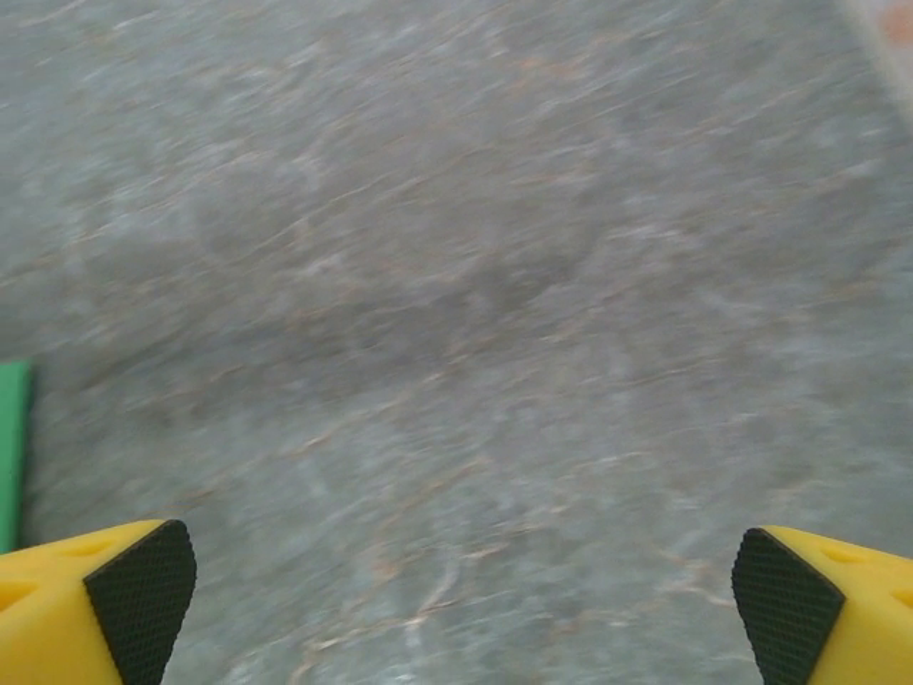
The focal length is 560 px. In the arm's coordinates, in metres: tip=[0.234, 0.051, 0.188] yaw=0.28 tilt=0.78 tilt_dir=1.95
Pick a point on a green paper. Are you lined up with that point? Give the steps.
Green paper: pixel (14, 374)
Going straight down, the gripper lands at: (500, 534)
Gap right in the picture ~ -0.264 m
Gap up in the picture ~ 0.081 m
Picture right, in the arm's axes = (cos(yaw), sin(yaw)) = (cos(0.28), sin(0.28)) = (0.961, 0.276)
Picture up, in the arm's axes = (-sin(yaw), cos(yaw)) = (-0.276, 0.961)
Move = gap right * picture right + gap up * picture up = -0.264 * (0.961, 0.276) + 0.081 * (-0.276, 0.961) = (-0.276, 0.005) m
Goal = tip + move = (0.234, 0.051) + (-0.276, 0.005) = (-0.042, 0.056) m
Length of the move = sqrt((-0.276)**2 + 0.005**2) = 0.276 m
Lined up (within 0.02 m)? 0.276 >= 0.02, so no
